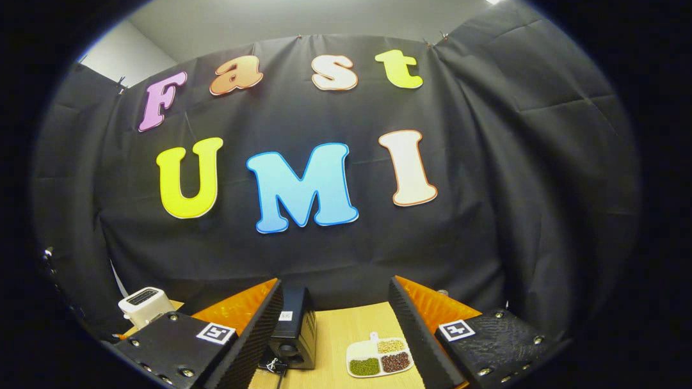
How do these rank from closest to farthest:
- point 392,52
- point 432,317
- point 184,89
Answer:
point 432,317, point 184,89, point 392,52

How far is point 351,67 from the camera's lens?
69.2 cm

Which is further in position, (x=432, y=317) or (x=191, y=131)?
(x=191, y=131)

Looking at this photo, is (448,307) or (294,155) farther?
(294,155)

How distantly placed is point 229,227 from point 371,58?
0.960 m

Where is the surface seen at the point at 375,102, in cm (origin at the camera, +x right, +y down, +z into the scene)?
(11.5, -39.1, 69.6)

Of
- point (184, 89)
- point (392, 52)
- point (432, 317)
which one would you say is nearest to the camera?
point (432, 317)

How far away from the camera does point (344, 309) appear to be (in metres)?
0.574

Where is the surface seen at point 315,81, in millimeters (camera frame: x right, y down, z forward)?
(-107, -486, 660)

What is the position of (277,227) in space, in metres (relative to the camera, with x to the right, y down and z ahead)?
(-0.218, 0.120, 0.621)

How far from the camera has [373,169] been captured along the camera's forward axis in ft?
2.211

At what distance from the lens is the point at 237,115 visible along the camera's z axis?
1.978 feet

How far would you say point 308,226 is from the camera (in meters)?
0.633

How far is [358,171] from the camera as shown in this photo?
668 millimetres

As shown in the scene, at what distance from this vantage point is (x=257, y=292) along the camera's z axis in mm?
113

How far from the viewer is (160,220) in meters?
0.543

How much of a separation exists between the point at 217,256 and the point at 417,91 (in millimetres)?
1067

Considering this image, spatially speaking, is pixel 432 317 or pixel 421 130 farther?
pixel 421 130

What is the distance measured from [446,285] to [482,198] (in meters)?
0.390

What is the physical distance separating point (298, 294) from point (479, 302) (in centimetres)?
67.3

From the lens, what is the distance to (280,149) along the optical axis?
63.4 cm

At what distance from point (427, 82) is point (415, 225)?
2.312 feet

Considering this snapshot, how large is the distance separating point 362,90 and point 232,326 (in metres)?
0.823
